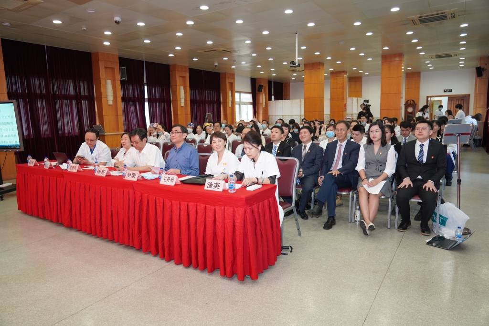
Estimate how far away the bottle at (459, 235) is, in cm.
354.2
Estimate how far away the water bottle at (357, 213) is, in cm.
432.5
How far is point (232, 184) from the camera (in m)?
2.998
